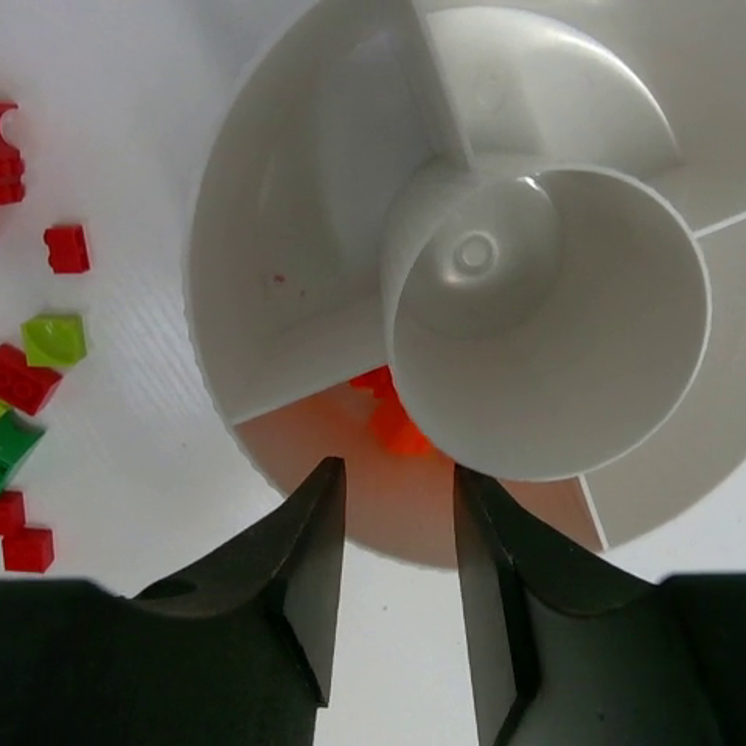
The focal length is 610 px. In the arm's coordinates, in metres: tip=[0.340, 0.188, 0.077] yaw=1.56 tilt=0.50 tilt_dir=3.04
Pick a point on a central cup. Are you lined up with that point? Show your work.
Central cup: pixel (546, 294)
Going straight down, the gripper lands at: (389, 351)
Offset right in the picture ≈ 0.052 m
Offset up in the picture ≈ 0.028 m
Picture right, in the arm's axes = (cos(yaw), sin(yaw)) = (cos(1.56), sin(1.56)) = (0.011, 1.000)
Picture up, in the arm's axes = (-sin(yaw), cos(yaw)) = (-1.000, 0.011)
Move = offset right × picture right + offset up × picture up = 0.052 × (0.011, 1.000) + 0.028 × (-1.000, 0.011) = (-0.027, 0.052) m
Target = tip + move = (0.340, 0.188) + (-0.027, 0.052) = (0.313, 0.240) m
Length of the move = √((-0.027)² + 0.052²) = 0.059 m
Lined up (within 0.02 m)? 0.059 ≥ 0.02, so no
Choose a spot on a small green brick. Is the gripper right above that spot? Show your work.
Small green brick: pixel (52, 338)
Going straight down, the gripper lands at: (389, 351)
Offset right in the picture ≈ -0.122 m
Offset up in the picture ≈ 0.011 m
Picture right, in the arm's axes = (cos(yaw), sin(yaw)) = (cos(1.56), sin(1.56)) = (0.011, 1.000)
Picture up, in the arm's axes = (-sin(yaw), cos(yaw)) = (-1.000, 0.011)
Move = offset right × picture right + offset up × picture up = -0.122 × (0.011, 1.000) + 0.011 × (-1.000, 0.011) = (-0.012, -0.122) m
Target = tip + move = (0.340, 0.188) + (-0.012, -0.122) = (0.328, 0.066) m
Length of the move = √((-0.012)² + (-0.122)²) = 0.123 m
Lined up (within 0.02 m)? 0.123 ≥ 0.02, so no
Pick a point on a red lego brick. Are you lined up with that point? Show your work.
Red lego brick: pixel (24, 387)
Going straight down, the gripper lands at: (389, 351)
Offset right in the picture ≈ -0.135 m
Offset up in the picture ≈ -0.008 m
Picture right, in the arm's axes = (cos(yaw), sin(yaw)) = (cos(1.56), sin(1.56)) = (0.011, 1.000)
Picture up, in the arm's axes = (-sin(yaw), cos(yaw)) = (-1.000, 0.011)
Move = offset right × picture right + offset up × picture up = -0.135 × (0.011, 1.000) + (-0.008) × (-1.000, 0.011) = (0.007, -0.135) m
Target = tip + move = (0.340, 0.188) + (0.007, -0.135) = (0.347, 0.053) m
Length of the move = √(0.007² + (-0.135)²) = 0.135 m
Lined up (within 0.02 m)? 0.135 ≥ 0.02, so no
